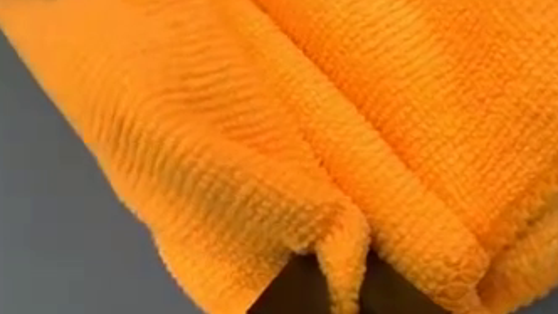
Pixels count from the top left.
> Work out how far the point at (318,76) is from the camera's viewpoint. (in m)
0.111 metres
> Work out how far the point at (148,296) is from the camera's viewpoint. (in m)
0.130 metres
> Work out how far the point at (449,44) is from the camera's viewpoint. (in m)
0.109 metres
